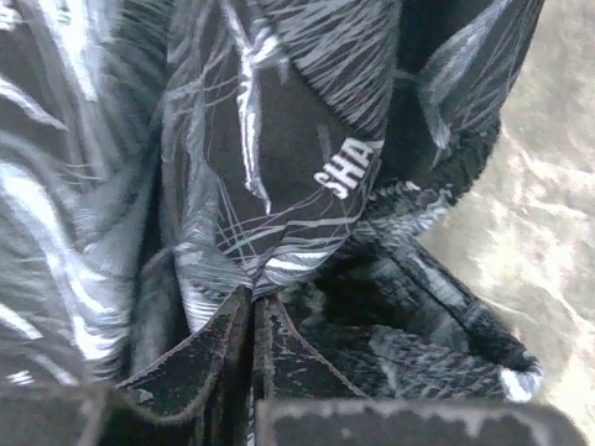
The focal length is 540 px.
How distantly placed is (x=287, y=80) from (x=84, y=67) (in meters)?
0.058

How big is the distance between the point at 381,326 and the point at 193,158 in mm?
92

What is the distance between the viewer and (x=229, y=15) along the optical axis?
0.119m

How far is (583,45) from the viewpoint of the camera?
193mm

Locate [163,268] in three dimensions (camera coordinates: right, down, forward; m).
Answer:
(-0.041, 0.014, 0.162)

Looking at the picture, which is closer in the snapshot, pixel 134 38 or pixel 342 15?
pixel 342 15

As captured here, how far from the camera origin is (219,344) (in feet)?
0.328

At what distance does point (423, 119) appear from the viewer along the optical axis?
0.143 metres

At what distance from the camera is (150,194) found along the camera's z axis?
6.18 inches

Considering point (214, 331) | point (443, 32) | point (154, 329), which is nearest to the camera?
point (214, 331)

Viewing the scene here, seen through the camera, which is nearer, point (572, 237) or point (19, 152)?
point (19, 152)

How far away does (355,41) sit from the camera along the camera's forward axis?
118 mm

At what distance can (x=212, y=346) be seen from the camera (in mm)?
99

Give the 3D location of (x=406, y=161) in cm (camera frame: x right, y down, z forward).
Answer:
(3.0, -1.7, 14.8)

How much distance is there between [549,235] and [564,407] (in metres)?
0.066

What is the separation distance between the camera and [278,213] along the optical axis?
0.428 ft

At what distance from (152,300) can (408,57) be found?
10.1 centimetres

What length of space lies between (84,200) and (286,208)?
0.064 meters

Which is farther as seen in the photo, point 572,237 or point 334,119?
point 572,237

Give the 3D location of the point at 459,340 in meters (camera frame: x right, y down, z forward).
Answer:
(0.059, 0.043, 0.195)

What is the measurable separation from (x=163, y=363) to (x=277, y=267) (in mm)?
51

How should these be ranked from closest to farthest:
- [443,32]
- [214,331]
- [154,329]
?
[214,331] → [443,32] → [154,329]

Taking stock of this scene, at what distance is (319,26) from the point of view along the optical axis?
117mm
